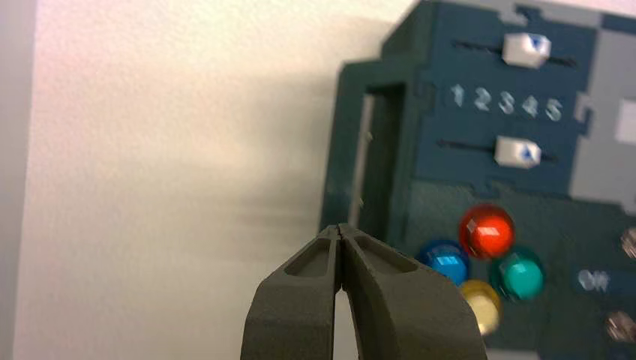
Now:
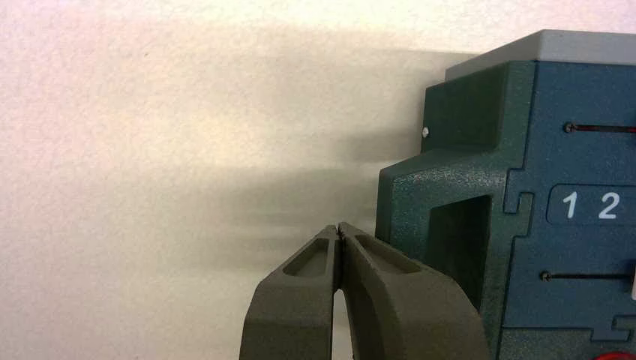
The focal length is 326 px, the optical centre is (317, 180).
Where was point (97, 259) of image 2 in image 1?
[173, 147]
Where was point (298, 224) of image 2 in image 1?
[327, 136]
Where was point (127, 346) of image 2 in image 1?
[183, 220]
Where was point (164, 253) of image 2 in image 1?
[224, 148]
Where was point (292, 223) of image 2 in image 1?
[322, 134]
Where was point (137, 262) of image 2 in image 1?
[202, 153]
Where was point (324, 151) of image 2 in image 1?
hidden
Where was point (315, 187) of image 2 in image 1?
hidden
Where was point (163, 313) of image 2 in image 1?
[215, 196]
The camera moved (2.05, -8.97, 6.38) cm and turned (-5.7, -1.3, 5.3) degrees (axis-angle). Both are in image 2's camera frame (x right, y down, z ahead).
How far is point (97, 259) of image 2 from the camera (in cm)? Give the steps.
Same point in image 1: (173, 147)
Lens distortion: small
Corrected for the turn = (173, 147) rotated by (5.7, 1.3, -5.3) degrees = (176, 128)
Shift in y = 128 - 259 = -131 px
Pixels from centre = 128 - 180 = -52 px
Depth = (focal length * move down - pixels from centre * move ahead) / shift = (326 * (-8.97) - (-52) * 6.38) / (-131) = (-2924.22 - (-331.76)) / (-131) = -2592.46 / (-131) = 19.8 cm
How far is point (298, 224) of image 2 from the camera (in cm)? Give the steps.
Same point in image 1: (327, 136)
Lens distortion: small
Corrected for the turn = (327, 136) rotated by (5.7, 1.3, -5.3) degrees = (329, 101)
Shift in y = 101 - 224 = -123 px
Pixels from centre = 101 - 180 = -79 px
Depth = (focal length * move down - pixels from centre * move ahead) / shift = (326 * (-8.97) - (-79) * 6.38) / (-123) = (-2924.22 - (-504.02)) / (-123) = -2420.2 / (-123) = 19.7 cm
